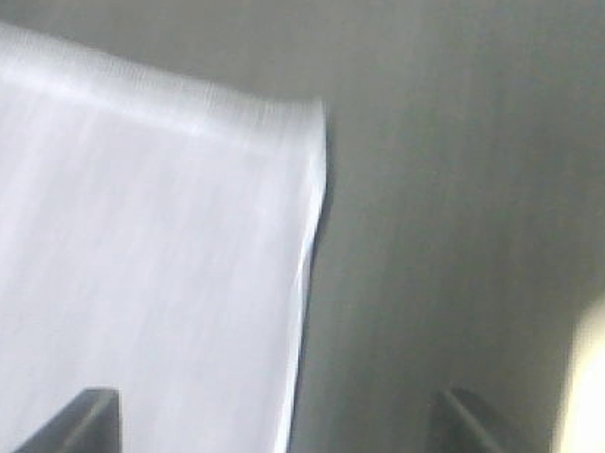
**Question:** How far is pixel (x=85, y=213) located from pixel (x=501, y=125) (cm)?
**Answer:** 20.8 centimeters

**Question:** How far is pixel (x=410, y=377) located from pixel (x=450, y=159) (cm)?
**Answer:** 10.9 centimeters

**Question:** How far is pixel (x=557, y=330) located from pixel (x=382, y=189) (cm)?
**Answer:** 10.7 centimeters

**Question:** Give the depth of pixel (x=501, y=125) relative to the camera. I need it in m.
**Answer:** 0.374 meters

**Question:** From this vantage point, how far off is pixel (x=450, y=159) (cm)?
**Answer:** 36.9 centimeters

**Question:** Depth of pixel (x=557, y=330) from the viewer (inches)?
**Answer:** 14.0 inches

